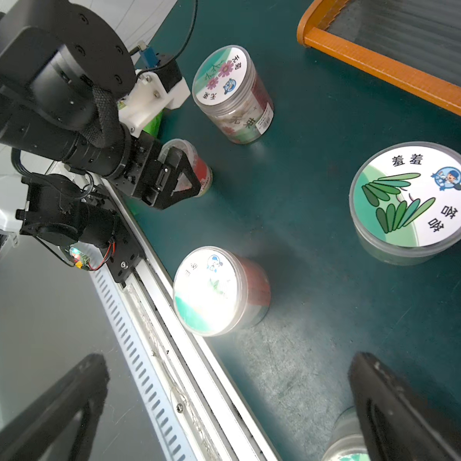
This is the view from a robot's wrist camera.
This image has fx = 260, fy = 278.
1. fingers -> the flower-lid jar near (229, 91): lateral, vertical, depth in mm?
3mm to the right, 82mm up, 279mm forward
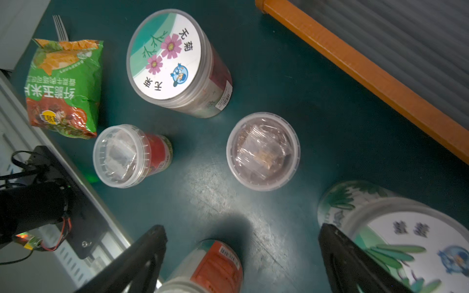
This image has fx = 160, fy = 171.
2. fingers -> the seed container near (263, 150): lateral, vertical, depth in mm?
21mm to the right, 10mm up, 77mm forward
